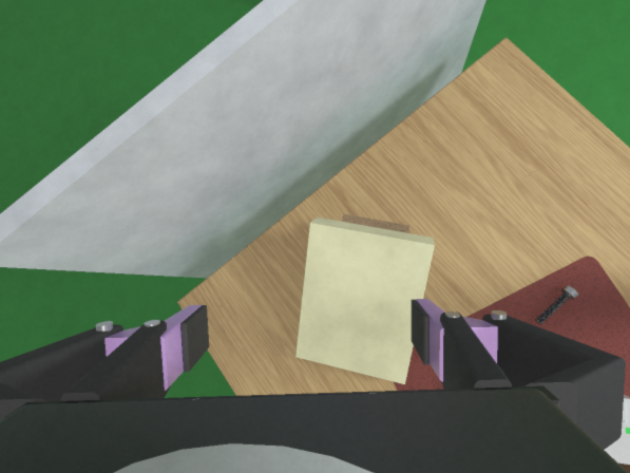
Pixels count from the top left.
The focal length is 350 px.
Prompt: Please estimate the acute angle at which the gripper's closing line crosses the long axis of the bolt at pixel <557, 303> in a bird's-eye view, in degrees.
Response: 41

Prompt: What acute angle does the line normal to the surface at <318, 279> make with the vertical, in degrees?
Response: 24

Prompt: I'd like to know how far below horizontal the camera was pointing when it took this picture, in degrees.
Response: 75

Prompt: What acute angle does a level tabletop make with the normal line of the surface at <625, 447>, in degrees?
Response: 90

